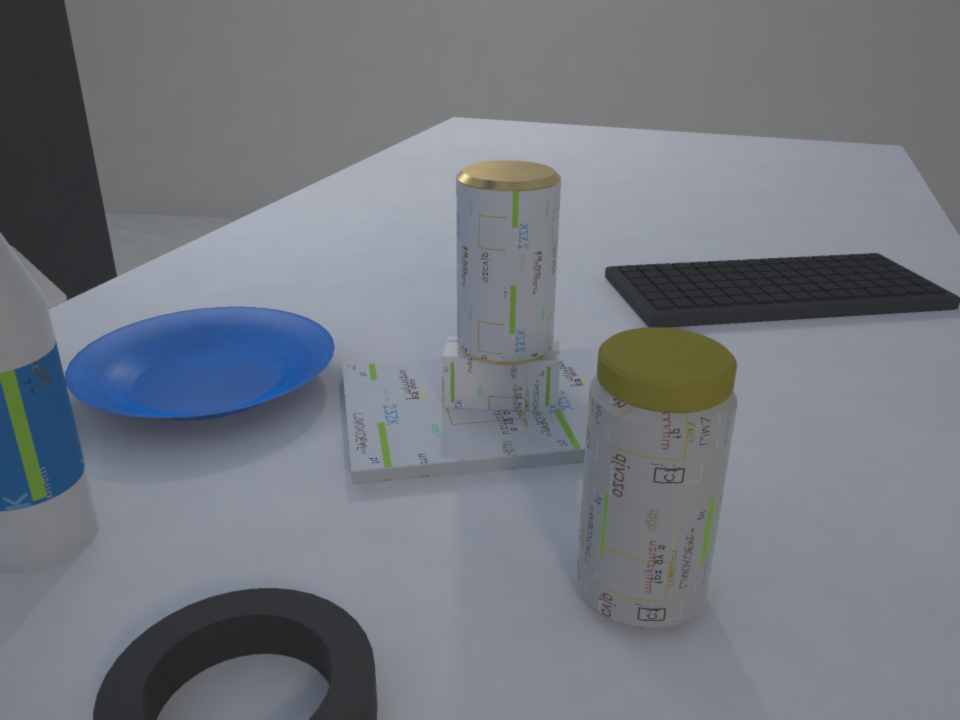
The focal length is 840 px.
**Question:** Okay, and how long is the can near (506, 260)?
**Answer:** ~0.131m

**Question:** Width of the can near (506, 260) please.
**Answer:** ~0.063m

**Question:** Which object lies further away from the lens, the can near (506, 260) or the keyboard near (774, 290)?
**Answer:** the keyboard

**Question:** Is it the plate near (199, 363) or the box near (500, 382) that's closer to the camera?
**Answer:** the box

